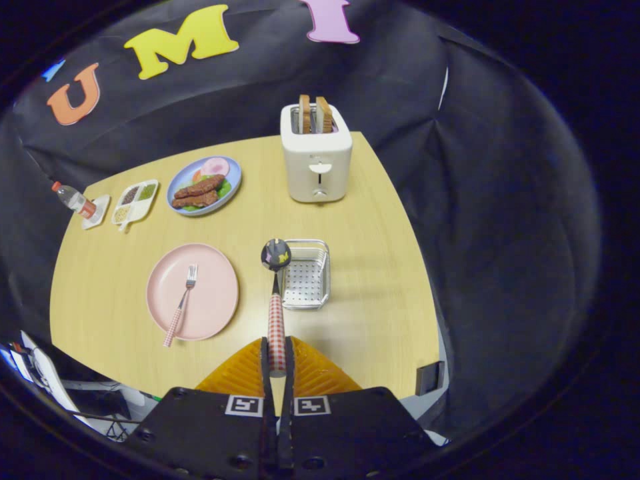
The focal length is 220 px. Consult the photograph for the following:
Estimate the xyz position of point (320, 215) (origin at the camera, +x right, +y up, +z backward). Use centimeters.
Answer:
(0.1, 5.9, -45.5)

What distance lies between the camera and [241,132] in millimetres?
649

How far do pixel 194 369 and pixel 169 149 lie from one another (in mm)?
835

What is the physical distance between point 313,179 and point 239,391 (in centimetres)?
38.2

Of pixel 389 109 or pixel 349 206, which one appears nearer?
pixel 349 206

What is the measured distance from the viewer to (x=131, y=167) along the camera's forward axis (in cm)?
58.7

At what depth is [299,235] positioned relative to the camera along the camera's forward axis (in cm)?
42.9

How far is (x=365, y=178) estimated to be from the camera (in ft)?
1.693

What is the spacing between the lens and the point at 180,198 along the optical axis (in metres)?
0.428

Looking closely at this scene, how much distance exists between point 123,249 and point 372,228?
0.610 m

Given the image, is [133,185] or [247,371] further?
[133,185]

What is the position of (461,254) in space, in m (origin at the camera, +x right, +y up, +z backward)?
(0.601, -0.063, -0.752)

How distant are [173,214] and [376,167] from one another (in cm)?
54.3

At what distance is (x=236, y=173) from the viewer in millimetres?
482

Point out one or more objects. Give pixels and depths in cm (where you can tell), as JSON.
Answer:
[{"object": "matching fork", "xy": [177, 314], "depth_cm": 29.8}, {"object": "white toaster", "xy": [316, 163], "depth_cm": 34.8}, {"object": "pink round plate", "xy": [213, 313], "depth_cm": 32.9}, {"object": "divided snack tray", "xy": [135, 201], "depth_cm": 42.6}, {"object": "checked-handled spoon", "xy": [276, 293]}, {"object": "light wooden table", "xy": [373, 300], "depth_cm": 36.2}]

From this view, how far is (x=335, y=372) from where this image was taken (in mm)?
87

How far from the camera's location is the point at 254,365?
8.9 centimetres

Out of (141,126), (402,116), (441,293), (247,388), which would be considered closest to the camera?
(247,388)
